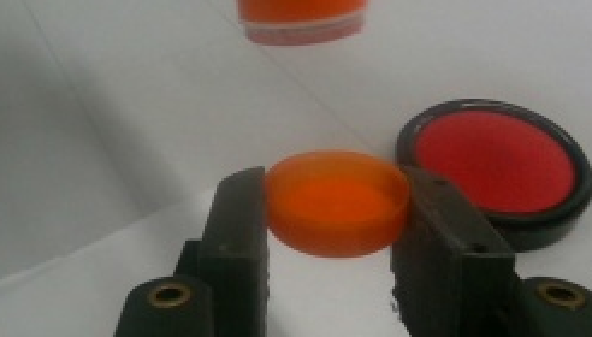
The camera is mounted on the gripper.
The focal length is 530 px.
**nearer the camera? point [424, 273] or point [111, 20]
Tell me briefly.**
Looks like point [424, 273].

**Give me the range from the camera to point [415, 109]. Tell me briefly.**
Roughly 23.1 centimeters from the viewpoint.

**Report the depth value at point [32, 121]. Tell me briefly.**
22.5 centimeters or so.

**What's the range from the camera to point [583, 61]? Tell me briefly.**
The camera is 25.8 centimeters from point [583, 61].

**What depth would a depth sensor at the camera report for point [364, 66]? Tell me briefly.**
It's about 25.6 centimeters away.

**Between point [364, 66] and point [583, 61], how far is it? Tell me briefly.**
About 10.7 centimeters.

